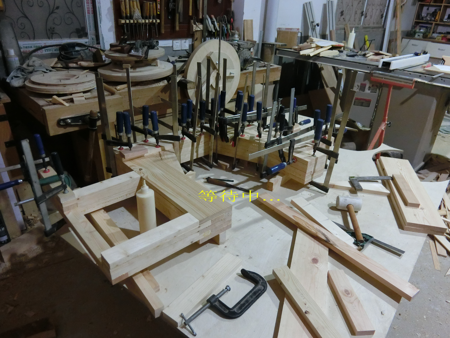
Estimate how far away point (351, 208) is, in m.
1.353
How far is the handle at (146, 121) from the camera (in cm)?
172.7
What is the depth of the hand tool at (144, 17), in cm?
254.6
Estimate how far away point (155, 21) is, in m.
2.587
